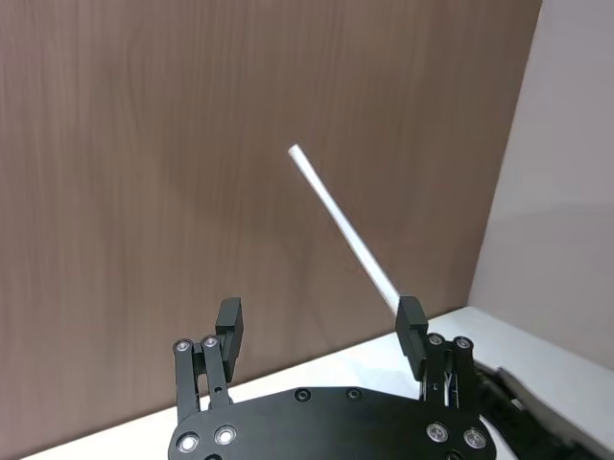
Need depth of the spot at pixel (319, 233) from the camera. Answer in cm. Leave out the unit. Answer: 45.1
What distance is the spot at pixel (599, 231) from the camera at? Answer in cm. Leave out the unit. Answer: 55.1
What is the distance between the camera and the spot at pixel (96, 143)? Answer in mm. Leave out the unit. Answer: 282
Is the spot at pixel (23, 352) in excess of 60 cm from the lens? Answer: no
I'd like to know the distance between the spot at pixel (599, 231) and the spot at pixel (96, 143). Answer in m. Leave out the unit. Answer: 0.650
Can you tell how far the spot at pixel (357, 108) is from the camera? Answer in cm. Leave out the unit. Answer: 42.2
